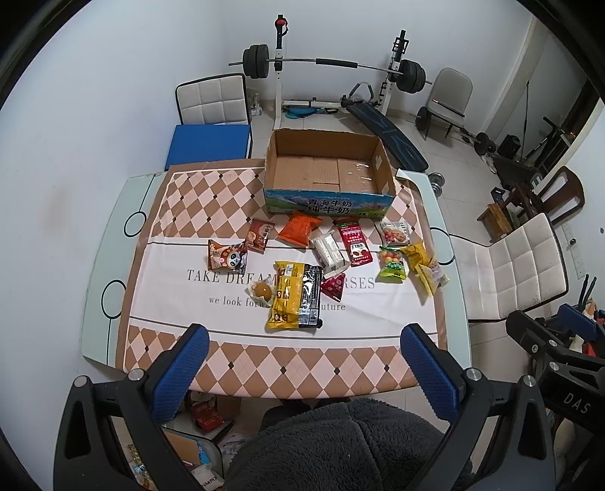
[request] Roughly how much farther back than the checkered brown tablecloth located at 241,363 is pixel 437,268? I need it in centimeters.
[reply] 9.8 cm
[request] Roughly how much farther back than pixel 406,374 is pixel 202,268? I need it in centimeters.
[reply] 9.1 cm
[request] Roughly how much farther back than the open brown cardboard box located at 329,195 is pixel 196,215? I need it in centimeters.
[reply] 8.6 cm
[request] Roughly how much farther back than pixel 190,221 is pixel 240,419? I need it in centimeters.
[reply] 29.7 cm
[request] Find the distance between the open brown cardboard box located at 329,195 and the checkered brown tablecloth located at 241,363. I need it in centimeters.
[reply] 42.2 cm
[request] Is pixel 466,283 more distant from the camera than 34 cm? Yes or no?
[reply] yes
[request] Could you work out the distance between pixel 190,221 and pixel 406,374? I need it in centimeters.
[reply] 68.4 cm
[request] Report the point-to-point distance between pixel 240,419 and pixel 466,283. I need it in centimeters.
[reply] 122.4 cm
